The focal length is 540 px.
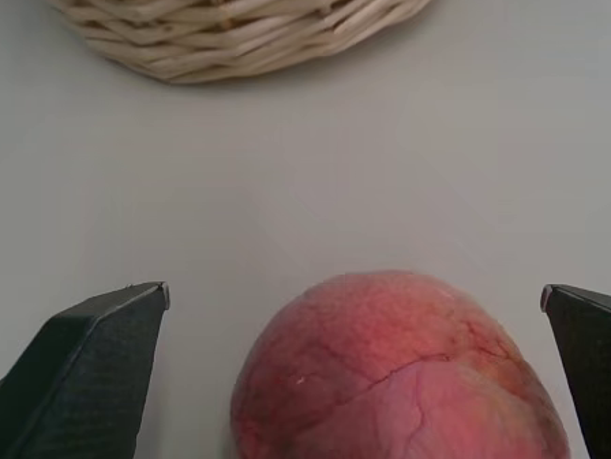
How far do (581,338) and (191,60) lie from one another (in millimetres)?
167

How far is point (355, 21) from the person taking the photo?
7.98 inches

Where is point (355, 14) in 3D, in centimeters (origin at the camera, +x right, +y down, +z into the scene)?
(1.8, -7.9, 20.2)

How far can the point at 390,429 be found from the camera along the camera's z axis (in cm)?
8.2

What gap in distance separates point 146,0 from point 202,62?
27 mm

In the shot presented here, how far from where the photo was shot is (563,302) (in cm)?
9.0

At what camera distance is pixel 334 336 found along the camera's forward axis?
0.318 ft

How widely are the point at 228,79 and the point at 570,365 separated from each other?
0.583 feet

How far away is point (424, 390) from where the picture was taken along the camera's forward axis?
0.09m

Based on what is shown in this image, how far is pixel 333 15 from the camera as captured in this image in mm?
196

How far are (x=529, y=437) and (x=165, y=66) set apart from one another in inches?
7.02

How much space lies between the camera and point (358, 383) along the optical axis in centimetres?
8.9

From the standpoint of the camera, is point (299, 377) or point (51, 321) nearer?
point (51, 321)

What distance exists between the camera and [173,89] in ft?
0.74

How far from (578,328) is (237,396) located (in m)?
0.06

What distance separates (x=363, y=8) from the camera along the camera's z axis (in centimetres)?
20.3

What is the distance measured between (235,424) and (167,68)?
0.15 meters

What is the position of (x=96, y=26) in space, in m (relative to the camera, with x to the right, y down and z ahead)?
(-0.081, -0.079, 0.213)

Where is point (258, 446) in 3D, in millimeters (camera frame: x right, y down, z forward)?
(-9, 39, 97)
